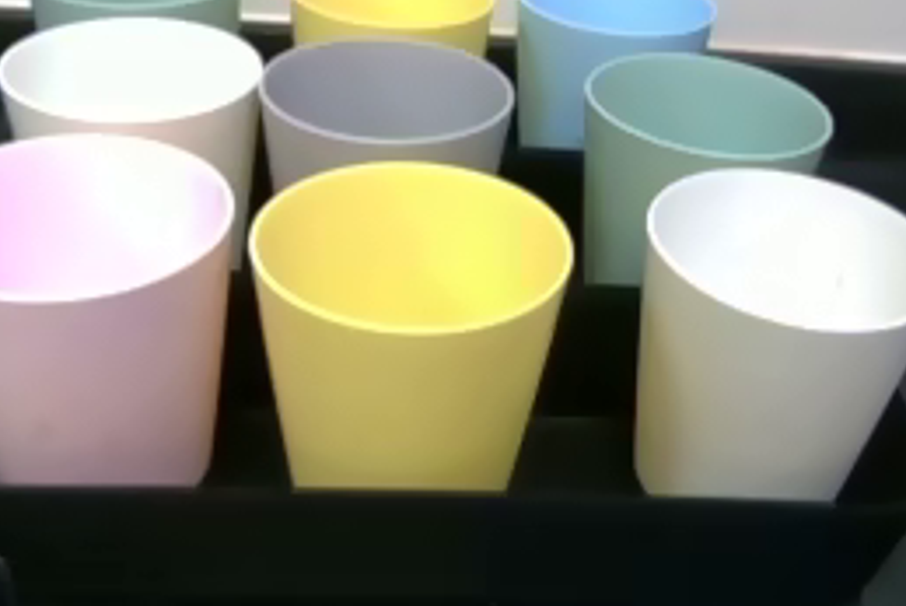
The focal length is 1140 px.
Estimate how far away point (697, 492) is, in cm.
28.9
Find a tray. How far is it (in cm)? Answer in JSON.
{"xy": [578, 544], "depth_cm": 27.3}
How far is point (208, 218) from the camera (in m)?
0.281
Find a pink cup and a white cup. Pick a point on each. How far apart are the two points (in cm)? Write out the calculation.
Pink cup: pixel (57, 232), depth ≈ 28.8 cm
White cup: pixel (795, 274), depth ≈ 30.4 cm
Gap in the image plane ≈ 19.2 cm
Depth gap = 30.4 - 28.8 = 1.6 cm
Distance = √(gap in the image plane² + depth gap²) = √(19.2² + 1.6²) = 19.3 cm
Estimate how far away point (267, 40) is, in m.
0.477
